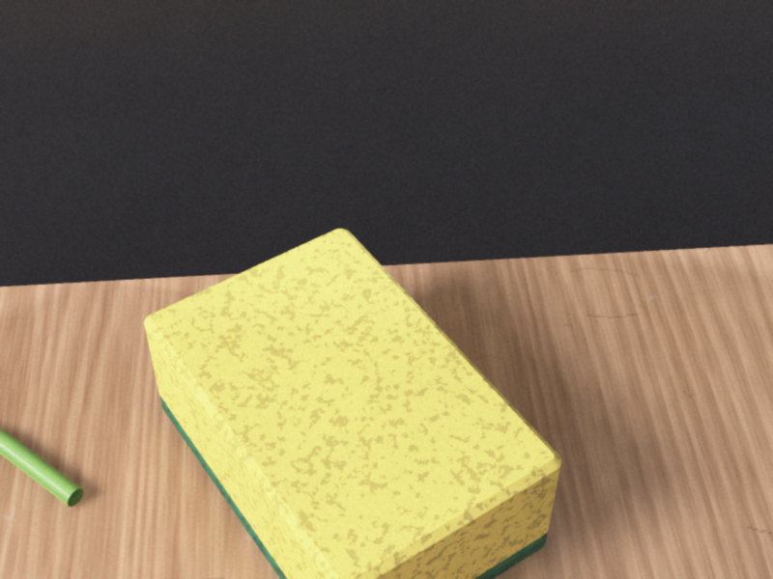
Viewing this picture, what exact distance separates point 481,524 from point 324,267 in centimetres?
9.0

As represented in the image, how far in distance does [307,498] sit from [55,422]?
103 mm

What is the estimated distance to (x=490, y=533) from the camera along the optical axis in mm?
301

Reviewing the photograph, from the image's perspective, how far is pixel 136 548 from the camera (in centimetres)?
32.7

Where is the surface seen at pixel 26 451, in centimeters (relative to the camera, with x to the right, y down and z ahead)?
(-10.2, 4.6, 34.2)

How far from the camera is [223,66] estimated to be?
0.443m

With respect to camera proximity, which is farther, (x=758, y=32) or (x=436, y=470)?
(x=758, y=32)

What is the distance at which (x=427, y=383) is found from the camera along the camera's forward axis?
31.5 cm

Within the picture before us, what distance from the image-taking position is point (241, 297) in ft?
1.101

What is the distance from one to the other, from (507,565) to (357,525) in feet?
0.181

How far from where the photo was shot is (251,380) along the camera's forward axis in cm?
31.6

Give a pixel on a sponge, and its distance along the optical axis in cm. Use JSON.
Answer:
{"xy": [350, 424], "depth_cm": 30.6}

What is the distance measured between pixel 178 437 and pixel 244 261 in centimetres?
17.5

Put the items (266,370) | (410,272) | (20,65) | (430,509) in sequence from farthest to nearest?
(20,65) > (410,272) > (266,370) > (430,509)

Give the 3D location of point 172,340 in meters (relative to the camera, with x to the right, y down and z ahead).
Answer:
(-0.058, 0.014, 0.325)

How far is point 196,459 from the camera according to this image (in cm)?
34.7

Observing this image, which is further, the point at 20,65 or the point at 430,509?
the point at 20,65

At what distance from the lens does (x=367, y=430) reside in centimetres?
30.5
